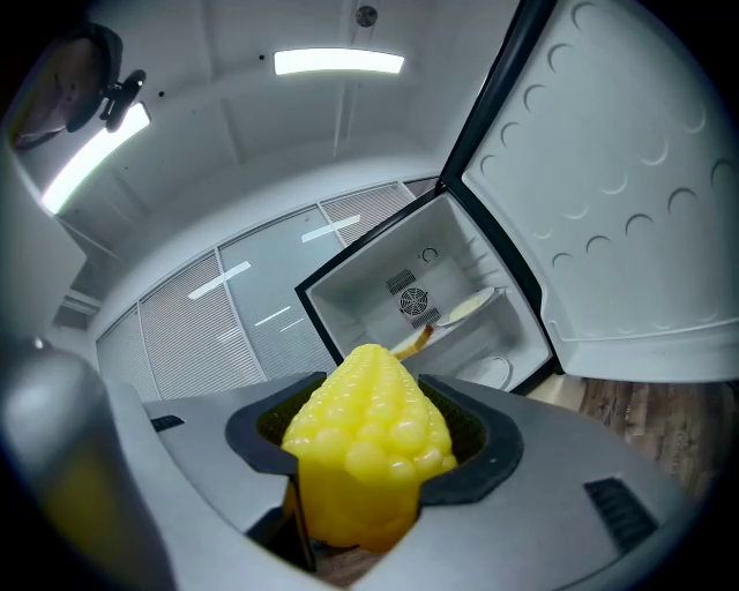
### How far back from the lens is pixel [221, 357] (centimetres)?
Roughly 109.0cm

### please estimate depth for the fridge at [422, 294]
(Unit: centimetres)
Roughly 51.3cm

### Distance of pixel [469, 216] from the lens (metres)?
Roughly 0.297m

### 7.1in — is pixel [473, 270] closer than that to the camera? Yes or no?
No

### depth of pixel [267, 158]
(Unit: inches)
Roughly 70.7in

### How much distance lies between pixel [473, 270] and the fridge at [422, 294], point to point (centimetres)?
Roughly 16.4cm

